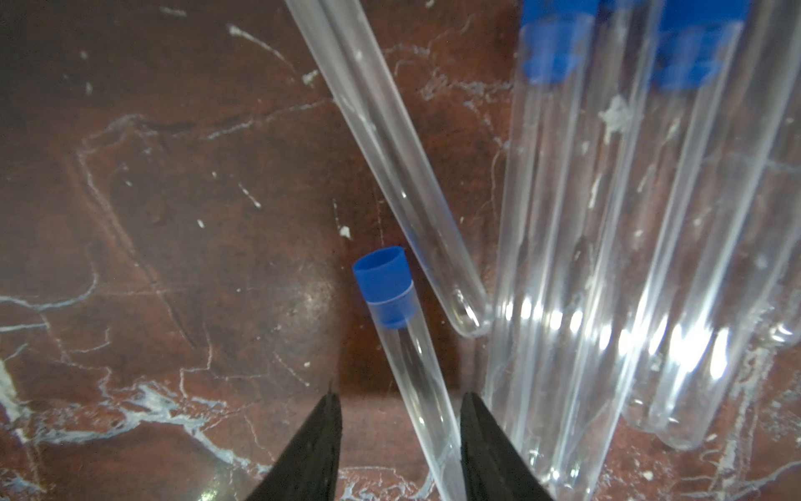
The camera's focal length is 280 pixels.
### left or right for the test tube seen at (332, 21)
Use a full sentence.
The test tube seen at (332, 21) lies to the gripper's left.

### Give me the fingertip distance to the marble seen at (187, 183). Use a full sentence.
The marble seen at (187, 183) lies roughly 9.3 cm from the fingertips.

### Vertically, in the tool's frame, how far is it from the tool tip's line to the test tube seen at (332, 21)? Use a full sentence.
In the eye-in-hand camera, the up/down gap between the gripper's aim and the test tube seen at (332, 21) is 10.4 cm up.

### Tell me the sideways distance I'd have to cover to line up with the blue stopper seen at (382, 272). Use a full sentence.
Compared with the fingertips, the blue stopper seen at (382, 272) sits off to the side by 0.5 cm left.

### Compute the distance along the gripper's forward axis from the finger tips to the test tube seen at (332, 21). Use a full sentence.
The remaining forward travel before the fingers are even with the test tube seen at (332, 21) is 2.4 cm.

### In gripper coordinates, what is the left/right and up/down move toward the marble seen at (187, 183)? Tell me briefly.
Shift 6.2 cm left and 6.7 cm up.

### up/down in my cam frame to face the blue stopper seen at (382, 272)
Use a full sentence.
Seen from the hand camera, aiming at the blue stopper seen at (382, 272) calls for a shift up.

